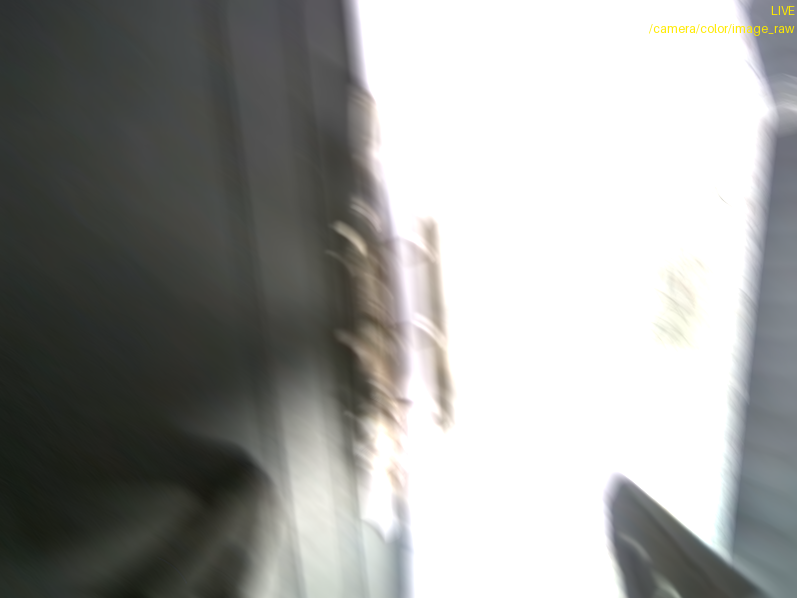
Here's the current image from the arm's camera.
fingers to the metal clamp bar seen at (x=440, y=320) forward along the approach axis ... 2.9 centimeters
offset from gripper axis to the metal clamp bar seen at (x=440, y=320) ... Right by 0.3 centimeters, then up by 3.6 centimeters
